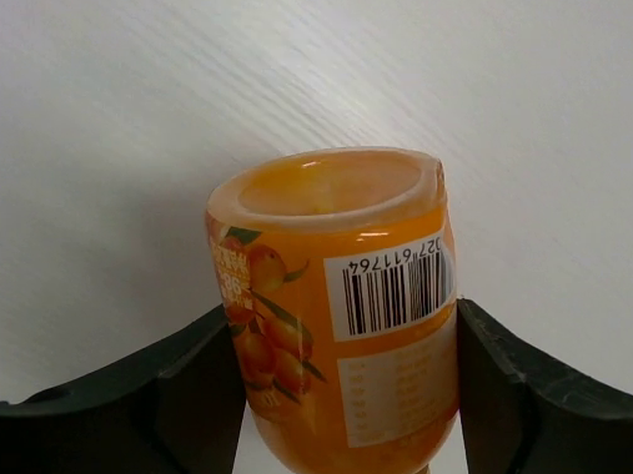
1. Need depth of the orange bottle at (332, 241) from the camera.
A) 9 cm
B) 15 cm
A)
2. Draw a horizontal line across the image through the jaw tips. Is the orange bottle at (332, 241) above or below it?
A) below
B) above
B)
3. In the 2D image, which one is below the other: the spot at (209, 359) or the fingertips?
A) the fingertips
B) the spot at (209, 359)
B)
